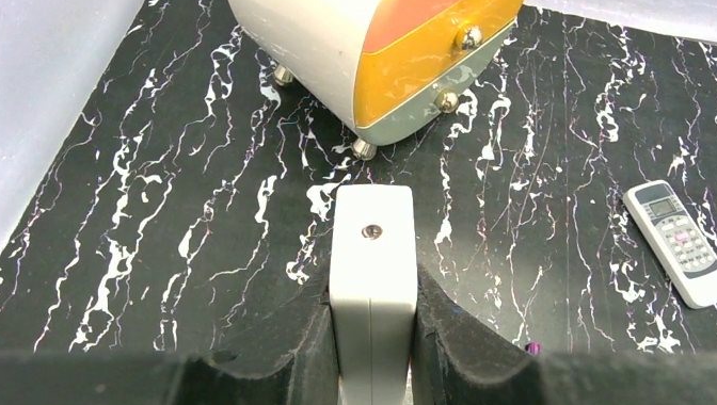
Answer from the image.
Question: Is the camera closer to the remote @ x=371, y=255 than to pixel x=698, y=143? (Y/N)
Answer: Y

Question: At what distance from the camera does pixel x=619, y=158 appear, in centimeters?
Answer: 50.5cm

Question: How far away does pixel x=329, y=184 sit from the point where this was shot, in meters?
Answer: 0.464m

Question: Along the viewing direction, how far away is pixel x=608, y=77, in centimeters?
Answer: 56.1cm

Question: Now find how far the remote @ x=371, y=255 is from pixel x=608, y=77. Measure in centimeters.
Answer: 57.5cm

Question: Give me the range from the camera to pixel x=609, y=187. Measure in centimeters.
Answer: 48.5cm

